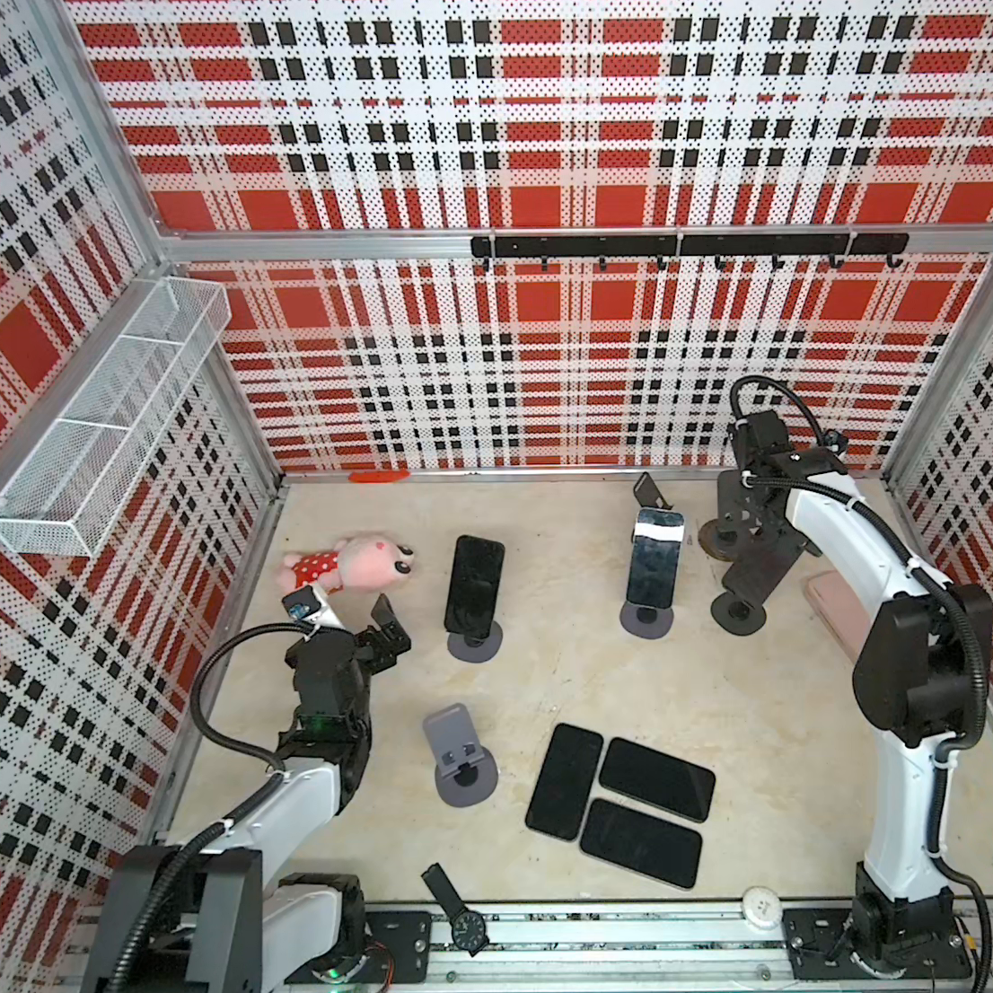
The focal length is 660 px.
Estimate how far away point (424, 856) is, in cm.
82.2
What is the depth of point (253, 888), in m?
0.440
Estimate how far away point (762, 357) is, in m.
1.101
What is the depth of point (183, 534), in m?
1.004
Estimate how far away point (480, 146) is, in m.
0.832
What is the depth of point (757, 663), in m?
0.989
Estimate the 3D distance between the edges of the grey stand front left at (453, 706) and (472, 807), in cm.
14.8
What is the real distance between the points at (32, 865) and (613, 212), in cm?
104.2
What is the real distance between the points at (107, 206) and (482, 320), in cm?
50.5
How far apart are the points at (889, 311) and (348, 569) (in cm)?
92.8
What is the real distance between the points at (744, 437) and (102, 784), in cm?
89.5
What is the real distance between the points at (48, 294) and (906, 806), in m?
1.040
